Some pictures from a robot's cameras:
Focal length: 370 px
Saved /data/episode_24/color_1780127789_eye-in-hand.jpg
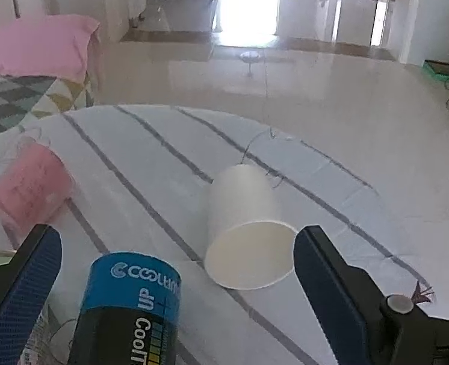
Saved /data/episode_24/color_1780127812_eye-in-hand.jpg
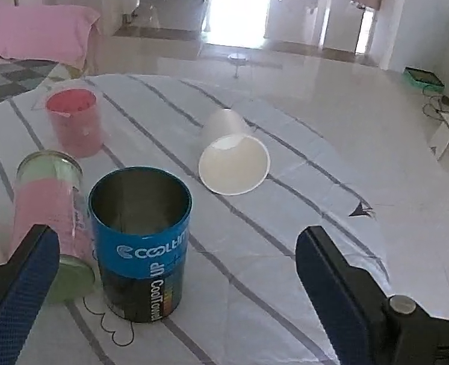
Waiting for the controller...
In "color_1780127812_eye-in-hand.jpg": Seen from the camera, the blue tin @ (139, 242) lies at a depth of twenty-one centimetres.
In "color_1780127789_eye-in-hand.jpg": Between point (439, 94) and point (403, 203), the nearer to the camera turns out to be point (403, 203).
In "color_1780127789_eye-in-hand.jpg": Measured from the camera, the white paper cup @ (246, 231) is twenty-five centimetres away.
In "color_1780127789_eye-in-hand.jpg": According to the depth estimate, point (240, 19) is three hundred centimetres from the camera.
